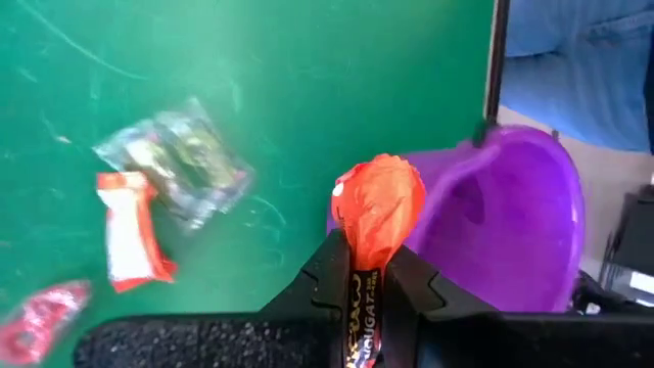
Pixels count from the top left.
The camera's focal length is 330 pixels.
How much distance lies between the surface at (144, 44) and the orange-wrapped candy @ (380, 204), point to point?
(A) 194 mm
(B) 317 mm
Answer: (A)
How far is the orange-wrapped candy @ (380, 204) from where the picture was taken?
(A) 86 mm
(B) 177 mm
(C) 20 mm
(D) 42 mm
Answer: (A)
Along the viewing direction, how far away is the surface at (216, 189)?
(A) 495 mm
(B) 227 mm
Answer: (B)
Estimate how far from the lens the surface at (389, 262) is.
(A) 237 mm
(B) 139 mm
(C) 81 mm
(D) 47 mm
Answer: (C)
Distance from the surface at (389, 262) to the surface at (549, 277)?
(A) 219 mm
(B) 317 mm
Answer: (A)
